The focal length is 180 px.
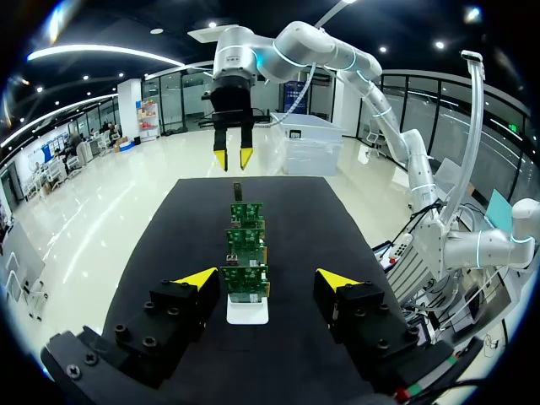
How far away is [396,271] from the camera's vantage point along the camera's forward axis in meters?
0.63

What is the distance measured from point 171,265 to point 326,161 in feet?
8.17

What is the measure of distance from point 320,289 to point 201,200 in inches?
23.88

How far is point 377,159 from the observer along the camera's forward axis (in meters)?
3.92

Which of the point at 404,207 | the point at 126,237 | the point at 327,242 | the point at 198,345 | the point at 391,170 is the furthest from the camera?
the point at 391,170

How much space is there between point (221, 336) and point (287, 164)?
7.677 feet

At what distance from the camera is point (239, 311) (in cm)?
29.8

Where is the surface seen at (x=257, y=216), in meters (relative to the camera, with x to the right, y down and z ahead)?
(-0.029, 0.023, 0.364)

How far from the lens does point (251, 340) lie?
0.835ft

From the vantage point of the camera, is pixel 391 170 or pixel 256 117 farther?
pixel 391 170

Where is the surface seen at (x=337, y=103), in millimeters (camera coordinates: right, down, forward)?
(2084, -3256, 4719)

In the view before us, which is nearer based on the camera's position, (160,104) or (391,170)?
(391,170)

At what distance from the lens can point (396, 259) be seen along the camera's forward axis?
1.959ft

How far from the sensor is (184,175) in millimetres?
2537

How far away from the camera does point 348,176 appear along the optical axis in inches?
109.33

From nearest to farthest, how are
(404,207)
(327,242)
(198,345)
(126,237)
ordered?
(198,345), (327,242), (126,237), (404,207)

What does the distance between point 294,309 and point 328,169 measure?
98.97 inches

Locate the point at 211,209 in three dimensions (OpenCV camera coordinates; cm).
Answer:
(-20.5, 1.4, 58.1)

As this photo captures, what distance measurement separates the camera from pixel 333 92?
4739 millimetres

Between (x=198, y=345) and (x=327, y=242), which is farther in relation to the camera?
(x=327, y=242)

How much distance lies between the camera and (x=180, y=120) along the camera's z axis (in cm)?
479.3

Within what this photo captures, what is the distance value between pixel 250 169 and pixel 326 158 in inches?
46.28

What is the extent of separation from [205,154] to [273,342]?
357.0cm
